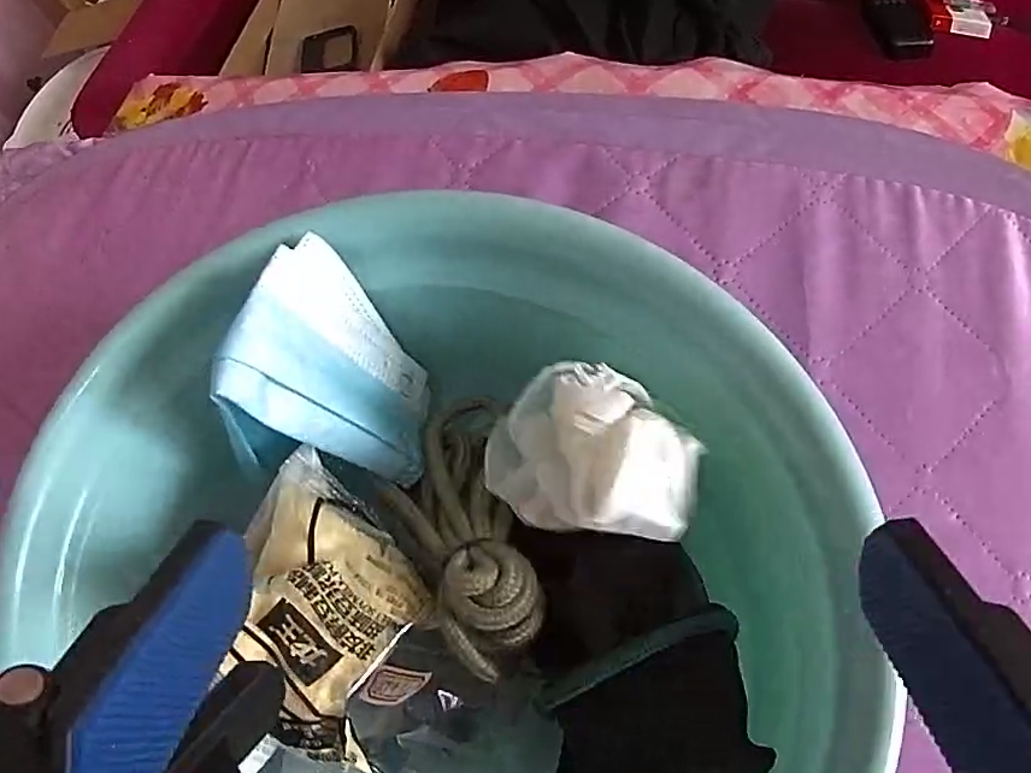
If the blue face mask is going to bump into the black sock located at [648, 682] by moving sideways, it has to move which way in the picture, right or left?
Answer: right
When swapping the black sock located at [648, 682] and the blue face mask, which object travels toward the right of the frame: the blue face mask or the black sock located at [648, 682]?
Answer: the blue face mask
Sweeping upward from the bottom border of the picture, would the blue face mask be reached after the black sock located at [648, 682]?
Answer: yes
